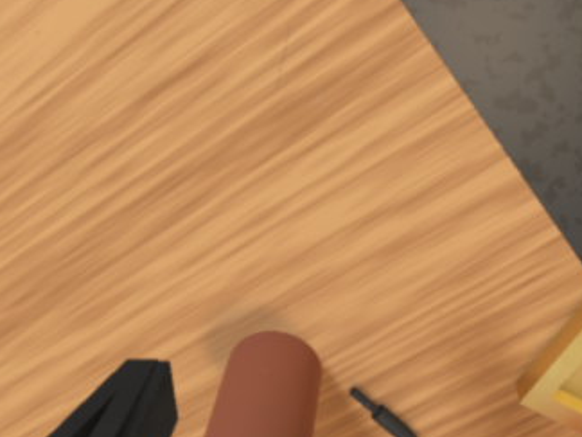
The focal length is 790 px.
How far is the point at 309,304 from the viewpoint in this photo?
287 mm

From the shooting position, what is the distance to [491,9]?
23.0 centimetres

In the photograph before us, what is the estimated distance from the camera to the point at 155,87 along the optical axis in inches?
10.06

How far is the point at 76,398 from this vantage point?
0.32 meters

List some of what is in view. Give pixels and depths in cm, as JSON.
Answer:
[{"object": "cylinder", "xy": [259, 436], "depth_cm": 24.8}, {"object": "plug", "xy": [387, 419], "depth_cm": 30.0}]

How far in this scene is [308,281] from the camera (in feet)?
0.93

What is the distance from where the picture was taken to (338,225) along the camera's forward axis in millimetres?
270

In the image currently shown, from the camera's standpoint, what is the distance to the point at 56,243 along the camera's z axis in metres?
0.29

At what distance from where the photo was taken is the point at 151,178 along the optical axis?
0.27 meters
